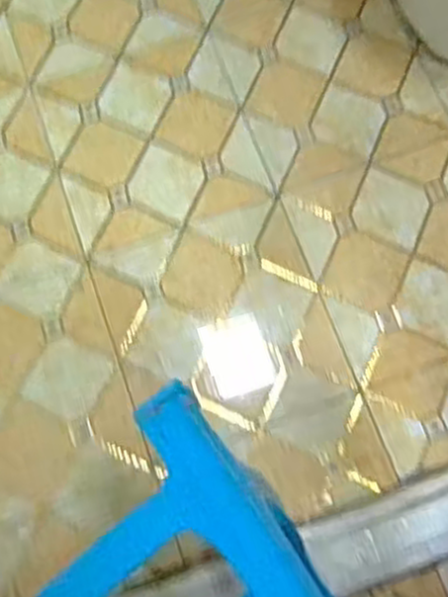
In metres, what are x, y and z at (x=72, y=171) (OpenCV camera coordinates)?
(-0.232, -0.194, 1.097)

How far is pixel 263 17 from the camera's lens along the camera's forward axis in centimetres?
118.3

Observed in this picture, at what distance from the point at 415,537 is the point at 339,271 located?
0.36m

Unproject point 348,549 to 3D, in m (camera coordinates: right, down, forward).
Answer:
(0.160, 0.322, 1.047)

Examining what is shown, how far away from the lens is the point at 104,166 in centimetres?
110.3

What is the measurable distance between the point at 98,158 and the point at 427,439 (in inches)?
24.32

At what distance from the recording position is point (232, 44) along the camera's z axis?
116.9 cm

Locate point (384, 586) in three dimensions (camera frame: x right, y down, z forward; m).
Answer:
(0.203, 0.365, 1.041)

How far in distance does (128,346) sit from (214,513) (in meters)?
0.54

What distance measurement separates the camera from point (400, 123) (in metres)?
1.16

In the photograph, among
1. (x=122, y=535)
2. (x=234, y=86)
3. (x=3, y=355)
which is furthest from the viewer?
(x=234, y=86)

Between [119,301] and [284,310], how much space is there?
0.24 m

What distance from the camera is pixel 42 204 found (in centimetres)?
108.4

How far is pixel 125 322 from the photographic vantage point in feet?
3.49

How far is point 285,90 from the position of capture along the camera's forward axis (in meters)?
1.17

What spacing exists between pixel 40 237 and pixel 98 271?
102 millimetres

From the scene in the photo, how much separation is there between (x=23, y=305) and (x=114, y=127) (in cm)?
30.6

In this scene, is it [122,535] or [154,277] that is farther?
[154,277]

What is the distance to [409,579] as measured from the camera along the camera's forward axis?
104.3 centimetres

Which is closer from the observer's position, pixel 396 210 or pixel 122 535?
pixel 122 535

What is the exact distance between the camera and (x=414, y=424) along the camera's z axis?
1.07 meters

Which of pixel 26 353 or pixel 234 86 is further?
pixel 234 86

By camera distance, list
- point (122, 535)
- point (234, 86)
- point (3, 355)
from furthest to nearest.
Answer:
point (234, 86) > point (3, 355) > point (122, 535)
